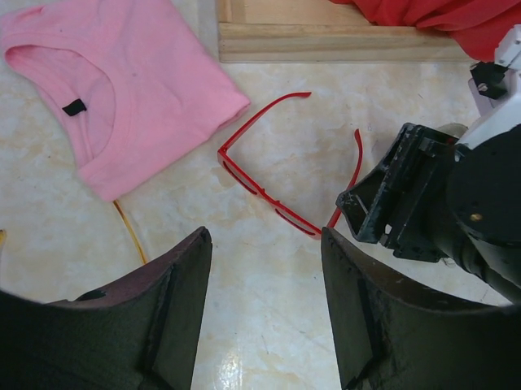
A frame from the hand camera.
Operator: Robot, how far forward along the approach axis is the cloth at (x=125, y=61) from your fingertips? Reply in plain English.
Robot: 10.3 in more.
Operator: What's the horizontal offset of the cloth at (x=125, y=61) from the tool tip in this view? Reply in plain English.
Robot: Looks like 6.3 in left.
